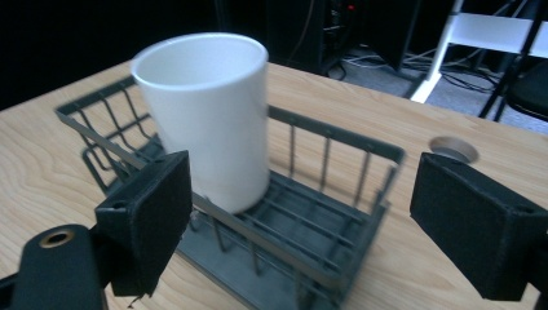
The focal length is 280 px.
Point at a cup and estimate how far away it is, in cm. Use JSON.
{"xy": [198, 74], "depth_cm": 18.6}
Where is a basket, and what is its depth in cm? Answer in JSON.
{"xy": [282, 252], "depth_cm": 11.9}
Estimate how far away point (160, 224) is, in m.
0.072
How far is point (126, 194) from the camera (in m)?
0.066
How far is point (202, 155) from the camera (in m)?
0.156
